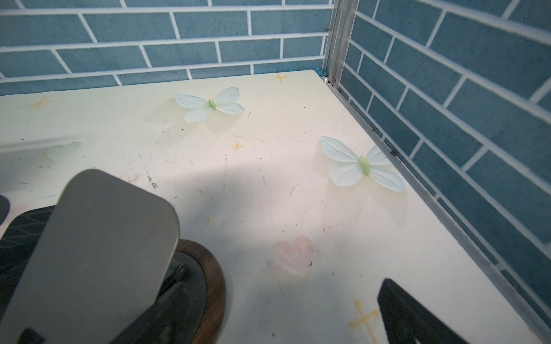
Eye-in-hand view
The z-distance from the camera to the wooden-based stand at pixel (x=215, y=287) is 14.3 centimeters.
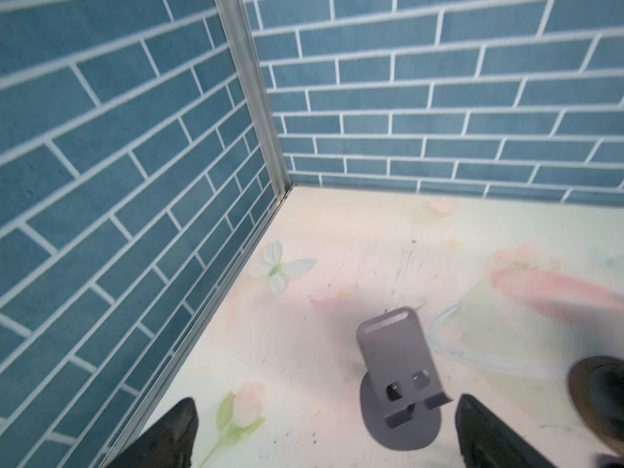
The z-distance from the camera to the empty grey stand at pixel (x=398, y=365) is 22.4 centimeters.
